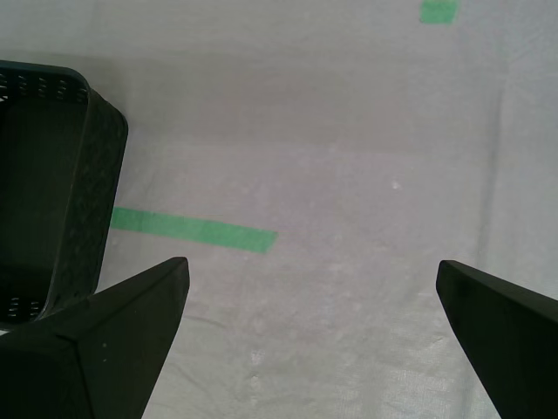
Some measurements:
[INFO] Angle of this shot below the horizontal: 81°
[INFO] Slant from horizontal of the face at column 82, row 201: 84°
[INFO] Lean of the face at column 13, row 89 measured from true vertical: 5°
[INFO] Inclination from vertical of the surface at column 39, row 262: 89°
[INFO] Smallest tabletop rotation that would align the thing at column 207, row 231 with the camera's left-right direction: 9°
